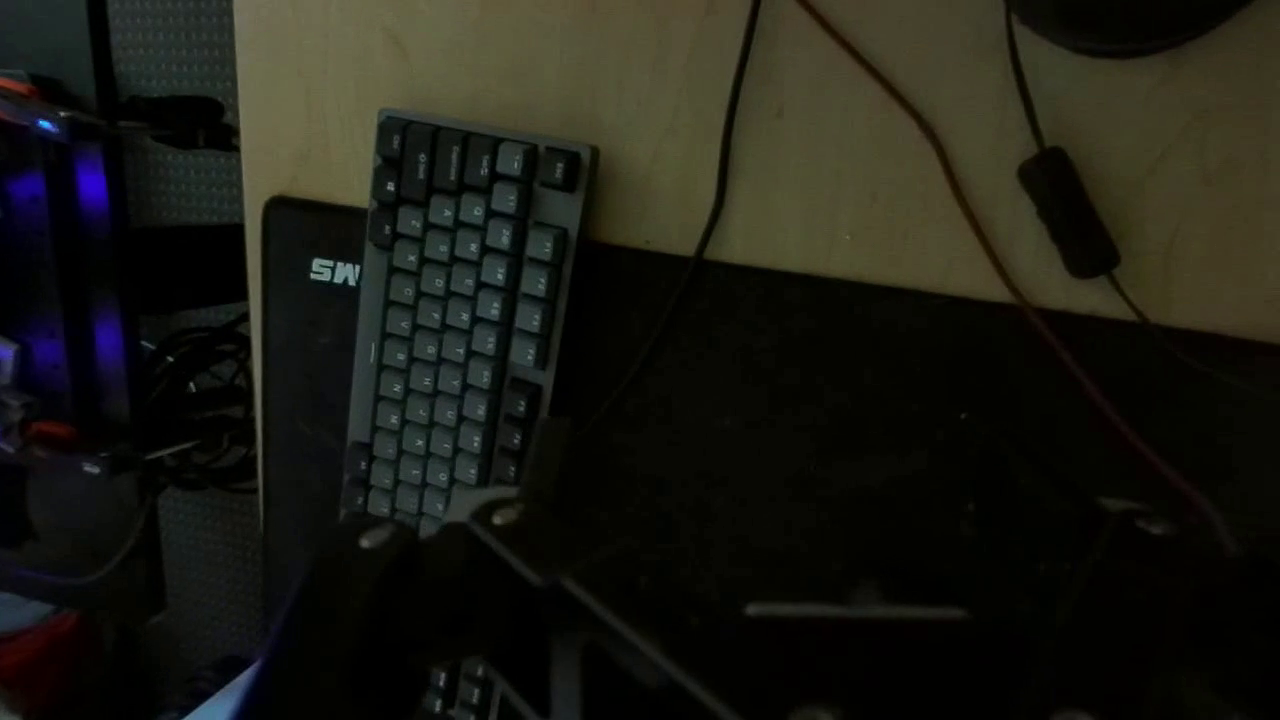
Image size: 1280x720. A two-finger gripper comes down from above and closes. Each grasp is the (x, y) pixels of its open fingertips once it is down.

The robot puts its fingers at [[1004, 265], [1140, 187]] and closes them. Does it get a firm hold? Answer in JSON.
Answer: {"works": true}

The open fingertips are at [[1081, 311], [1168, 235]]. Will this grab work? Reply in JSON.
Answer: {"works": false, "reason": "slips"}

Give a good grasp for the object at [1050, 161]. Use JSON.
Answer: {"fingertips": [[1012, 230], [1108, 182]]}

